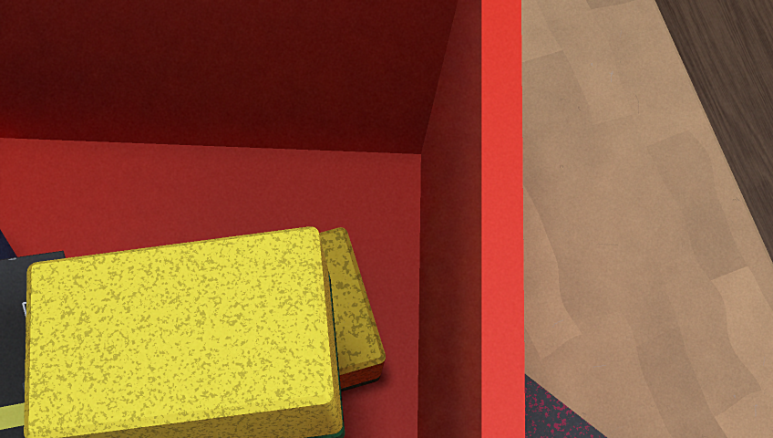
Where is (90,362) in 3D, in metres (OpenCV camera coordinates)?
(-0.086, 0.042, 0.436)

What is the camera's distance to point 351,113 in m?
0.607

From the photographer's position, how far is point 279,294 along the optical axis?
1.449ft

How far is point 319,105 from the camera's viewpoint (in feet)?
1.964

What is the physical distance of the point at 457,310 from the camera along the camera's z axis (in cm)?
47.2

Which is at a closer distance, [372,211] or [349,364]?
[349,364]

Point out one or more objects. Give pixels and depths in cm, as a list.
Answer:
- sponge [185, 341]: 43.7 cm

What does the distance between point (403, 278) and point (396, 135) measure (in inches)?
2.36

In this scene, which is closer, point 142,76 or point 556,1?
point 142,76

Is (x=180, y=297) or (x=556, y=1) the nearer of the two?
(x=180, y=297)

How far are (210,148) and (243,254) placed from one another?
0.665ft

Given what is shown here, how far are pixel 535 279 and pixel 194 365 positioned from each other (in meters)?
0.239

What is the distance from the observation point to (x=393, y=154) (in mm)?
649

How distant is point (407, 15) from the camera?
519 mm

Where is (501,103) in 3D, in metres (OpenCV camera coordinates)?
(0.032, -0.032, 0.425)

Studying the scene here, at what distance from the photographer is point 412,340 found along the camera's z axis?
24.61 inches

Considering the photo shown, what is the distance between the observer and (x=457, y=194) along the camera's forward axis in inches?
19.11

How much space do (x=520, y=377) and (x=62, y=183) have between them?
297 millimetres
